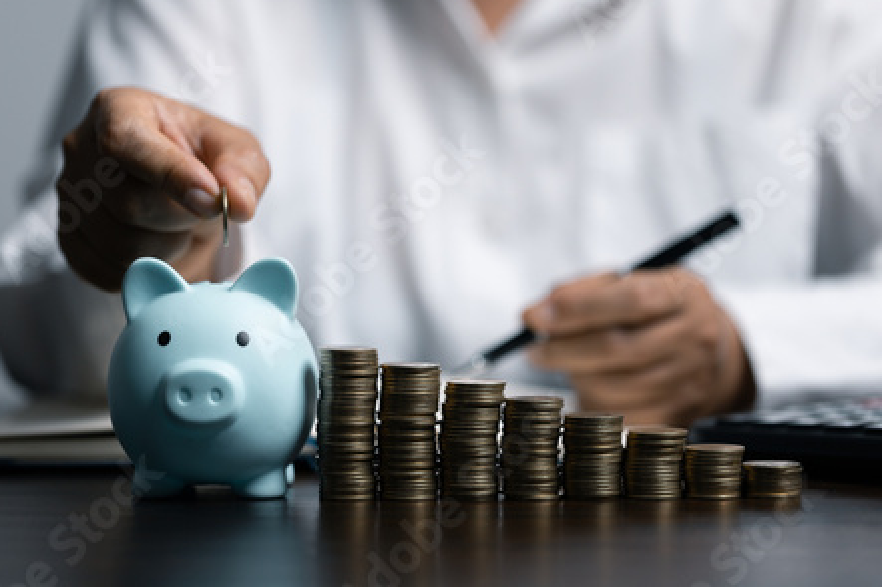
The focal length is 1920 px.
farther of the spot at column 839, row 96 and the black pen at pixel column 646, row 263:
The spot at column 839, row 96
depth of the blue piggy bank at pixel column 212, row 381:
64.3 cm
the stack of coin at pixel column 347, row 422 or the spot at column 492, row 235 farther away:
The spot at column 492, row 235
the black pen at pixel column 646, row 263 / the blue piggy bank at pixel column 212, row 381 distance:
36.4 cm
